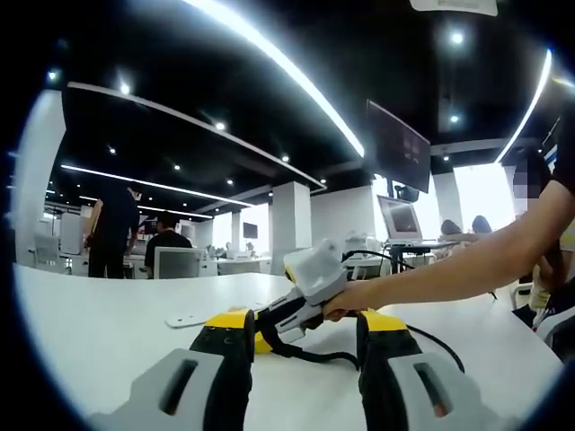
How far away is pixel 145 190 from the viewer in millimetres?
4319

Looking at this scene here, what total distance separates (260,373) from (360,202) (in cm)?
492.0

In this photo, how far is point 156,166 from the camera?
3333 mm

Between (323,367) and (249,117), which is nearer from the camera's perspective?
(323,367)

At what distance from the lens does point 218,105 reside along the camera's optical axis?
215.0cm

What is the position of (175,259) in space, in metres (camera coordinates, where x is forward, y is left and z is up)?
(1.196, 0.956, -0.289)

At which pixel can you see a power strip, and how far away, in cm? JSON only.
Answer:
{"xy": [193, 318], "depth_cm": 31.2}

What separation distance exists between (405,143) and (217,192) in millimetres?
5299

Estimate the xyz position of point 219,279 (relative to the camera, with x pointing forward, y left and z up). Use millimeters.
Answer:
(845, 402, -289)

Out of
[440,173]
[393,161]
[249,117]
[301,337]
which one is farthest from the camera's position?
[440,173]

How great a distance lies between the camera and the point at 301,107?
241.0 cm

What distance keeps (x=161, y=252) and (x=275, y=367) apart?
1.343m

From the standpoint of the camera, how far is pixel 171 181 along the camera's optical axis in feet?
13.678

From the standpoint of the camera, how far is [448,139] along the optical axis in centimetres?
264.4

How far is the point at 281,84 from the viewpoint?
1.964 meters

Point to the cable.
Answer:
(310, 356)

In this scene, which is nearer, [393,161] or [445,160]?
[393,161]

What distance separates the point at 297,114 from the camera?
2562 mm

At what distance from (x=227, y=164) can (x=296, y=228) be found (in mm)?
2127
